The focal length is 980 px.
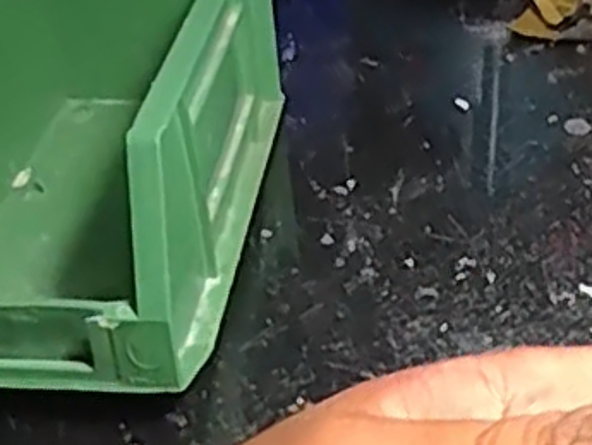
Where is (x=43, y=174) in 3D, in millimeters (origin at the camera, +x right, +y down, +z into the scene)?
(-95, -19, 382)

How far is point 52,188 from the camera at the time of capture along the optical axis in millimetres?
374

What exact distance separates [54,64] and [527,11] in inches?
8.51

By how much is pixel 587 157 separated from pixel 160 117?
185mm

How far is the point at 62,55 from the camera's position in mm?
387

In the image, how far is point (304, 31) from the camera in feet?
1.525

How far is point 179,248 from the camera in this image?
303mm

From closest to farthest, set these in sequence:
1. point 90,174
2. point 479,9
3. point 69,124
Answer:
point 90,174
point 69,124
point 479,9

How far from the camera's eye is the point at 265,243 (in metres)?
0.348

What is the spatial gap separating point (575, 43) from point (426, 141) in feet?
0.322

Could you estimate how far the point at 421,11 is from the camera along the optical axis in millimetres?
465

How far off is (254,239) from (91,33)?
0.358 feet

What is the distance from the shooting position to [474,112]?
0.397 metres

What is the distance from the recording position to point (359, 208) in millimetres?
358

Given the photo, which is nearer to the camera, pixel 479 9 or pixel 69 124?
pixel 69 124

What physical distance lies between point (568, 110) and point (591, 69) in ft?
0.125

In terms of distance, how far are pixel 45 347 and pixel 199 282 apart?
55mm

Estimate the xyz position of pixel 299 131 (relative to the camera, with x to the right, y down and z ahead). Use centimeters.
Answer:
(0.2, -3.7, 39.8)

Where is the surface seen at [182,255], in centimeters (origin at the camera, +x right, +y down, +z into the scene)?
(-3.4, 1.0, 30.7)

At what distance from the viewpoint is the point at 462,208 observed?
1.155ft

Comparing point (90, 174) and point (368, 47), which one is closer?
point (90, 174)

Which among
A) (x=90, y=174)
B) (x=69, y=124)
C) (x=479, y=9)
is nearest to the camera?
(x=90, y=174)
